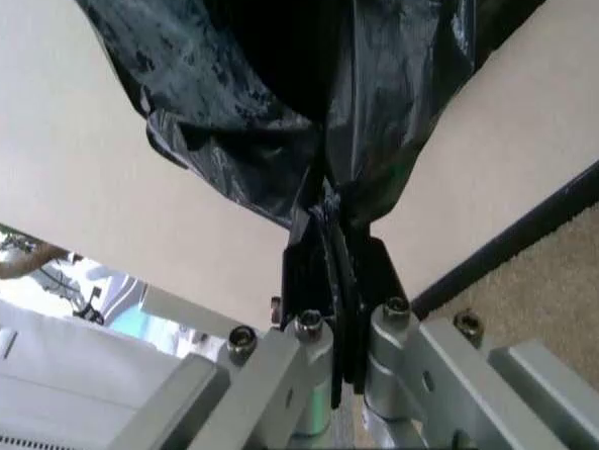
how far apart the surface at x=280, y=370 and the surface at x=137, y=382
Around 1190 millimeters.
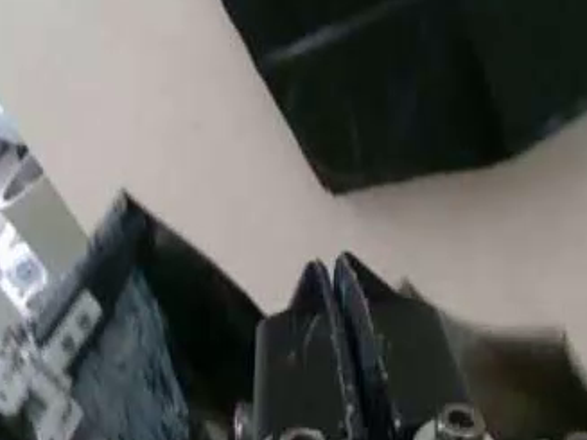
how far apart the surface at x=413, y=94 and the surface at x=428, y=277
Around 219 millimeters.
